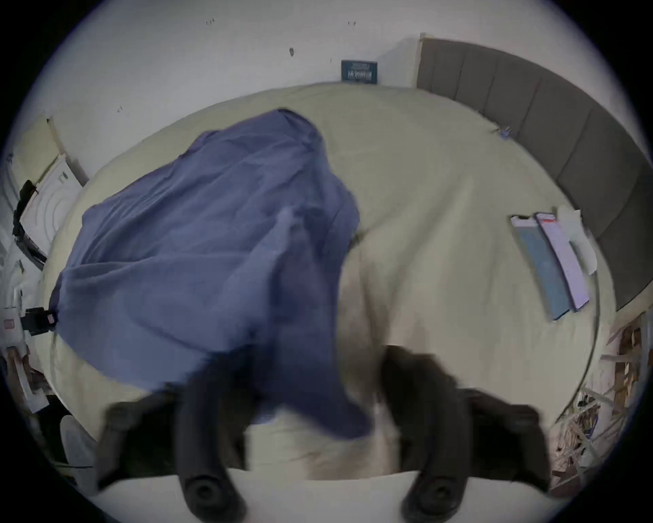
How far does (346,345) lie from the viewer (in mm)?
114

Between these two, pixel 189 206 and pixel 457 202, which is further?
pixel 189 206

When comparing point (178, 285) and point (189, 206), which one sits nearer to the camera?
point (178, 285)

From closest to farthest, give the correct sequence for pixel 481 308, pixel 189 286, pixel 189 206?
pixel 481 308
pixel 189 286
pixel 189 206

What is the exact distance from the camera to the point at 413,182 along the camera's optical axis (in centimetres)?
18.5

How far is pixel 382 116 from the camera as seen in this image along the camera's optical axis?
291mm

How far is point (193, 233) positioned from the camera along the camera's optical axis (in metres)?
0.23

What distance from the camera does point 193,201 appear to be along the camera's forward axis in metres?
0.26

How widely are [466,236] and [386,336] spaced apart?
12.3 cm

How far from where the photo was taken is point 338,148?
22.3 cm

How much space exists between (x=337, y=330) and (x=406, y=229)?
0.10 m

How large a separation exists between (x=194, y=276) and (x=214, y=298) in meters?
0.05

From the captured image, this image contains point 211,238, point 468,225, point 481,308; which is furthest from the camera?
point 211,238

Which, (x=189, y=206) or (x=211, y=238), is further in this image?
(x=189, y=206)

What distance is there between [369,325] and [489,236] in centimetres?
15.8

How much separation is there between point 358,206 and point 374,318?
108 mm

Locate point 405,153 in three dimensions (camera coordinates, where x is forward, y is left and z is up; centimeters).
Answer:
(21.5, -10.4, 14.2)

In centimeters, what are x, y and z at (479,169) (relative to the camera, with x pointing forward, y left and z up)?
(20.5, -22.7, 13.7)

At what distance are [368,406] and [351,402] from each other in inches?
0.64

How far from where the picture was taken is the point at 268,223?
22.6cm

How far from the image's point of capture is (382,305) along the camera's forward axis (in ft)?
0.41

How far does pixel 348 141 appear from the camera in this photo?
0.23 meters

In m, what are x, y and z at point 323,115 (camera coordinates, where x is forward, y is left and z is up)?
(0.294, 0.005, 0.272)
